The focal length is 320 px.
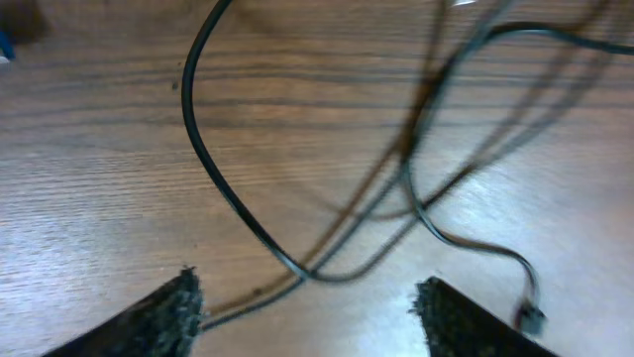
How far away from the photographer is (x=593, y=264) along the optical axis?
216 millimetres

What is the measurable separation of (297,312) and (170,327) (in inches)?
4.86

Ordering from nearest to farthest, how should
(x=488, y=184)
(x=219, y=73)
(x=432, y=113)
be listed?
(x=219, y=73)
(x=432, y=113)
(x=488, y=184)

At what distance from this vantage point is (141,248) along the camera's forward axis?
0.159m

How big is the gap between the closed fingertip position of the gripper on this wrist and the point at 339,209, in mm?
75

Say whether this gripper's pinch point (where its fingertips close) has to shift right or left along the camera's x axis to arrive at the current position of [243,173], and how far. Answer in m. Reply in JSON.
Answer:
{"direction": "left", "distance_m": 0.034}

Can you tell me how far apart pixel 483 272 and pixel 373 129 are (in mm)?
125

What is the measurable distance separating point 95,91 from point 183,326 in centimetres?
10.0

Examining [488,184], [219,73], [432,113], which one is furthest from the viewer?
[488,184]

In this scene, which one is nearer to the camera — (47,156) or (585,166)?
(47,156)

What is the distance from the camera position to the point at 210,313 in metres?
0.183

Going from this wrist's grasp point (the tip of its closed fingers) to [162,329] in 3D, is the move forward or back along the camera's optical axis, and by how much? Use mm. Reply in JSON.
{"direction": "back", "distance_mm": 19}

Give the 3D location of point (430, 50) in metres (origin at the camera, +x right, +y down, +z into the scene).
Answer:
(0.049, -0.057, 0.141)

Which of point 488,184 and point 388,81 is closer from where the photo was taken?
point 388,81

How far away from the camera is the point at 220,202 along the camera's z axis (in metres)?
0.155

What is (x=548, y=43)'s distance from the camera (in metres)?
0.147

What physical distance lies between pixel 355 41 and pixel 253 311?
154 mm

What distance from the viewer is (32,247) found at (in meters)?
0.150

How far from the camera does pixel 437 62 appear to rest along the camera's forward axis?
144mm

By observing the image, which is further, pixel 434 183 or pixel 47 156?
pixel 434 183

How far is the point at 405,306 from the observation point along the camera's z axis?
20.5 cm

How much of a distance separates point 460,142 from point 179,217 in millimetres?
144

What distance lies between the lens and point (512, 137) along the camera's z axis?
0.165 m

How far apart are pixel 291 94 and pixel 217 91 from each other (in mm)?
31

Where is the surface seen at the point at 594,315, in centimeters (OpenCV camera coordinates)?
(20.9, 10.3, 24.1)

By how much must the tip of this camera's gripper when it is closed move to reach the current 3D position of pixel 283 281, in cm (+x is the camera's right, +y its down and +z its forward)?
(-1.8, 2.4, 8.6)

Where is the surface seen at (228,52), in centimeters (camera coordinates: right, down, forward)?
(-3.6, -5.1, 12.9)
